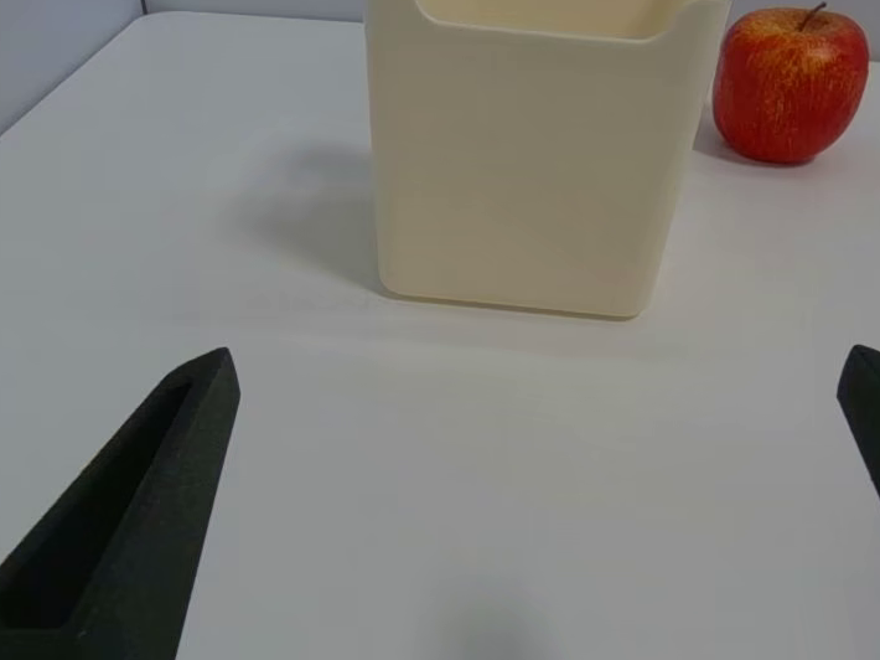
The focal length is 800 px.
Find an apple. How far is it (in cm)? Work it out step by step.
Pixel: (793, 55)
Opposite edges: (781, 163), (800, 9)
Apparent span = sqrt((800 - 781)^2 + (163 - 9)^2) = 155 px
Real span ≈ 7.9 cm
Distance = focal length * real span / apparent span = 800 * 7.9 / 155 = 40.8 cm
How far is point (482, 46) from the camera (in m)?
0.250
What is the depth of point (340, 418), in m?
0.270
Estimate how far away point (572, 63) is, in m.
0.250
